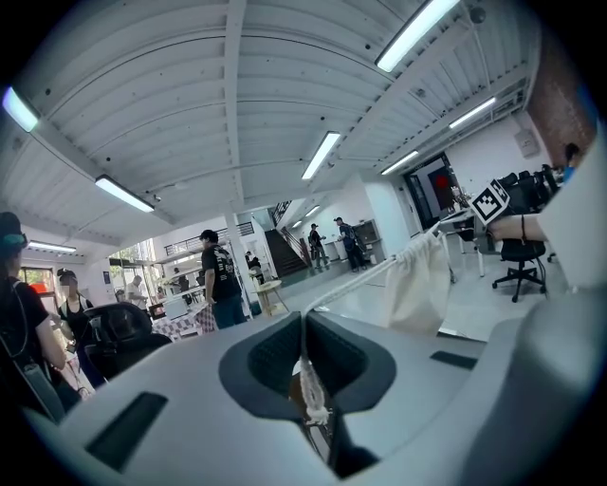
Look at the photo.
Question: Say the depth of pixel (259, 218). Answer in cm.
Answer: 489.6

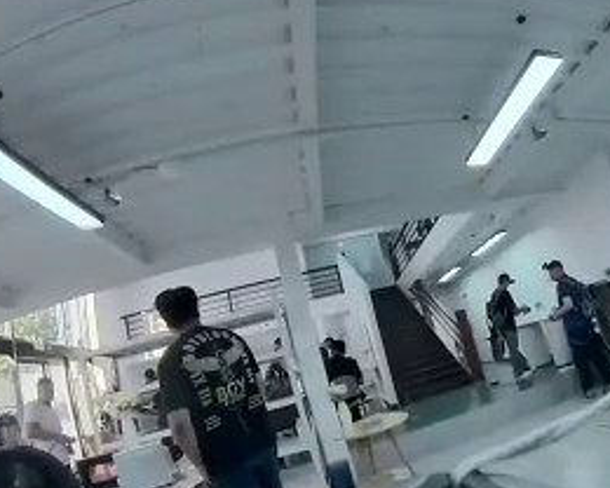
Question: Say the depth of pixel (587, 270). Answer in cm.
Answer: 347.4

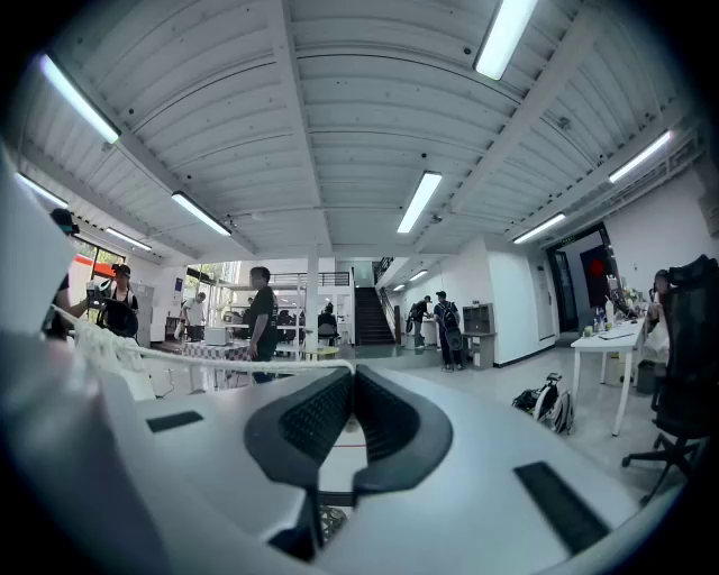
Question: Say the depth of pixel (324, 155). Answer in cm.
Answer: 159.5

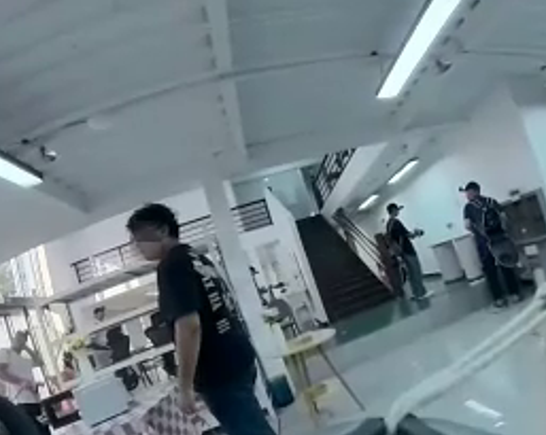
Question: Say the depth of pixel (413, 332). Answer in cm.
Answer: 350.3

